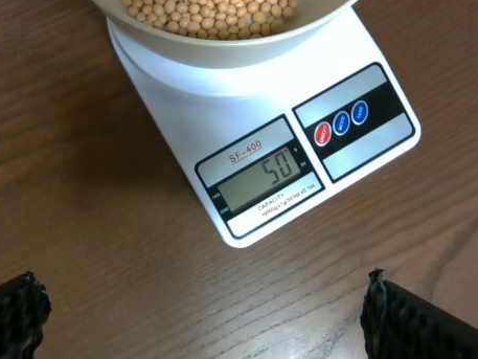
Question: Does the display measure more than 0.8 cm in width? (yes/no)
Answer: yes

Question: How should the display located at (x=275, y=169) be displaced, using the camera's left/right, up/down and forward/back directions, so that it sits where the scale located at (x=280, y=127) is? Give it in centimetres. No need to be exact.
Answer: right 0 cm, up 3 cm and forward 0 cm

